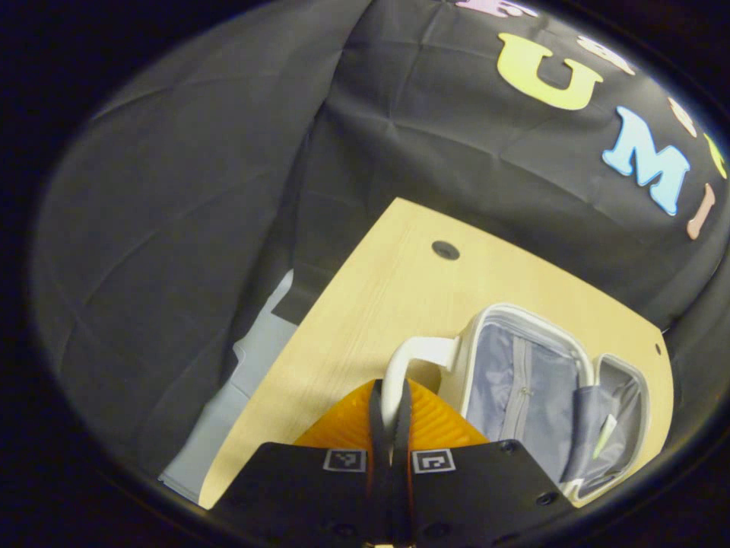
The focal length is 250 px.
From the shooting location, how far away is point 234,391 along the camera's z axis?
2.607ft

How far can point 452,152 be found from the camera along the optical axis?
26.96 inches

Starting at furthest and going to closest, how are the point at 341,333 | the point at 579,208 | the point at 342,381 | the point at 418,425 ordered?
the point at 579,208 → the point at 341,333 → the point at 342,381 → the point at 418,425

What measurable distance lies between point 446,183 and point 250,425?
881 millimetres

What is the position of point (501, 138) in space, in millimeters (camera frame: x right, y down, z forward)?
(424, -505, 580)

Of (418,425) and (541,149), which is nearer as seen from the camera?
(418,425)

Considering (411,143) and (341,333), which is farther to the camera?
(411,143)

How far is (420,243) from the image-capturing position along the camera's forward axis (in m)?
0.498

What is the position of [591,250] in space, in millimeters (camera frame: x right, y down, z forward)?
(845, -108, 613)

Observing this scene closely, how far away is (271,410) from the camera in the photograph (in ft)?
0.693

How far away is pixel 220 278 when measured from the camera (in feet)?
2.346

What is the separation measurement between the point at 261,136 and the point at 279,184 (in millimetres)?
244

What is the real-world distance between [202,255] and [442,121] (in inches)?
34.72

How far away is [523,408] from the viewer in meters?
0.202

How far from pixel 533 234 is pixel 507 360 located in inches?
27.08

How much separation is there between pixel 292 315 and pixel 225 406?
61.5 cm

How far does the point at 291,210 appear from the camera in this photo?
101.0 cm

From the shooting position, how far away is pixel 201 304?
0.651m

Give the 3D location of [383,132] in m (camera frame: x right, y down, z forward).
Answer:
(0.051, -0.574, 0.735)

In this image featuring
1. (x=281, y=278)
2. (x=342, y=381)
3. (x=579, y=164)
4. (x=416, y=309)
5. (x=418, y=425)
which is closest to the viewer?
(x=418, y=425)

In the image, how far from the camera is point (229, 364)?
835 mm

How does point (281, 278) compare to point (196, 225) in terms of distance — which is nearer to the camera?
point (196, 225)
